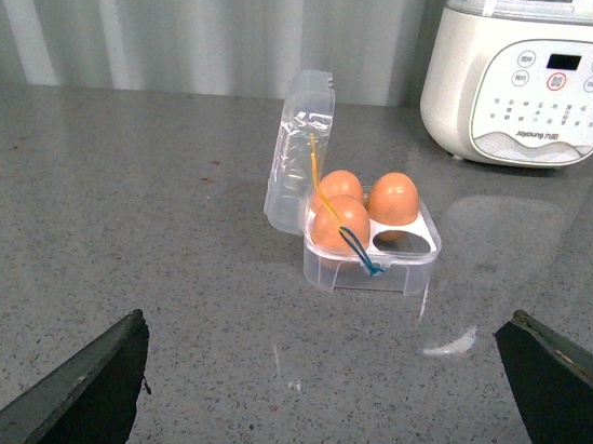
Find the depth of the point at x=24, y=285.
Answer: 11.9 in.
Quick check: how far is the point at x=24, y=285 from the point at x=201, y=85?
Answer: 21.2 in.
Could you estimate how far the point at x=14, y=407 is from the camera?
Answer: 2.6 in.
delta depth the point at x=132, y=213 vs the point at x=418, y=283?
Answer: 2.9 in.
Estimate the true distance between the point at x=449, y=348 and the point at x=132, y=213.
Answer: 11.5 in.
The point at x=449, y=348 vs the point at x=201, y=85: is the first one farther from the camera? (Y/N)
Answer: N.
